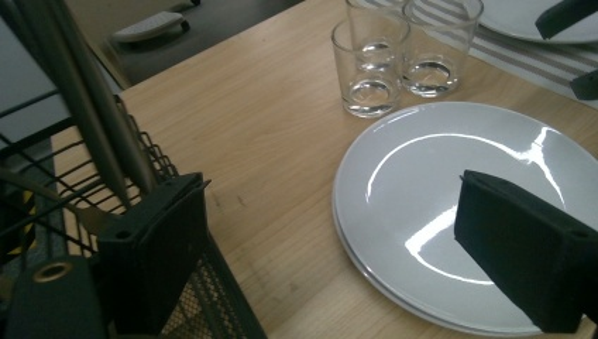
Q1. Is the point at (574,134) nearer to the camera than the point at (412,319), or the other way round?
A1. Of the point at (412,319) and the point at (574,134), nearest the camera position is the point at (412,319).

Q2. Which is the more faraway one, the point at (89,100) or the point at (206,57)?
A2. Of the point at (89,100) and the point at (206,57), the more remote from the camera is the point at (206,57).

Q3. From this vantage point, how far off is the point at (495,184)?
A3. The depth at the point at (495,184) is 8.3 centimeters.

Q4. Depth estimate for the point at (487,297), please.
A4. The point at (487,297) lies at roughly 19.7 centimeters from the camera.

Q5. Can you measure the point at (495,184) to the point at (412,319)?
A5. distance from the point at (495,184) to the point at (412,319) is roughly 16.5 centimeters

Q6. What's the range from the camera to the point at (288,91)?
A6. The estimated depth of the point at (288,91) from the camera is 38.9 centimeters.

